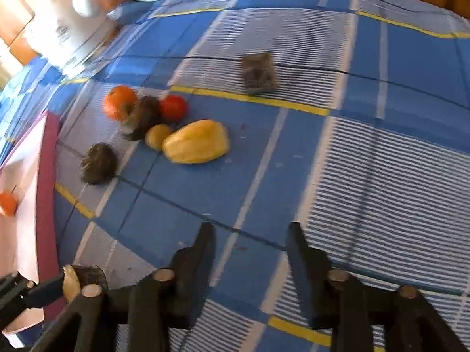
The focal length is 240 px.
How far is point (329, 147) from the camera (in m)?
0.172
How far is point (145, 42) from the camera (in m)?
0.309
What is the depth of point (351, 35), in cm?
21.6
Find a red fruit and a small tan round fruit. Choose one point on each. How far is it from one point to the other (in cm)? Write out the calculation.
Red fruit: pixel (172, 107), depth ≈ 20.7 cm
Small tan round fruit: pixel (157, 134), depth ≈ 19.6 cm
Difference in the image plane ≈ 2.7 cm
Depth difference = 20.7 - 19.6 = 1.1 cm
Distance = √(difference in the image plane² + depth difference²) = √(2.7² + 1.1²) = 2.9 cm
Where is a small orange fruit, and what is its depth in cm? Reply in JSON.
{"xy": [117, 102], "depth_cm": 21.8}
